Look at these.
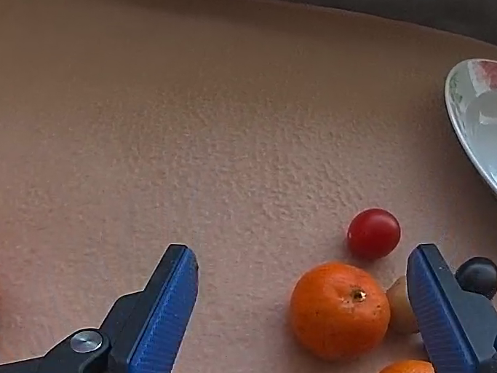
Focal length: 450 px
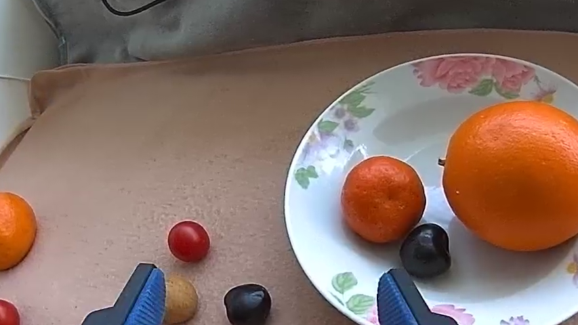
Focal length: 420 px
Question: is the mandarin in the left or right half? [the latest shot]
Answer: right

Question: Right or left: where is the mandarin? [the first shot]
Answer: right

